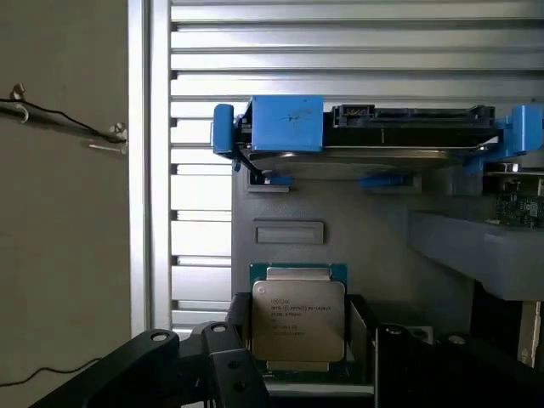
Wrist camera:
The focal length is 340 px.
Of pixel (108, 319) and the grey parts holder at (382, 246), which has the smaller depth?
The grey parts holder at (382, 246).
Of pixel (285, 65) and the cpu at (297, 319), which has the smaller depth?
The cpu at (297, 319).
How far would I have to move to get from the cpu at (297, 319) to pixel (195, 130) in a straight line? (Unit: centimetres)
Estimated: 19 cm.
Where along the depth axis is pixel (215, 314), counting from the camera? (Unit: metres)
Roughly 0.29 m.
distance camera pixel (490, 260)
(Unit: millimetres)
Roughly 143 mm.
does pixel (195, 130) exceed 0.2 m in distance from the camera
Yes.
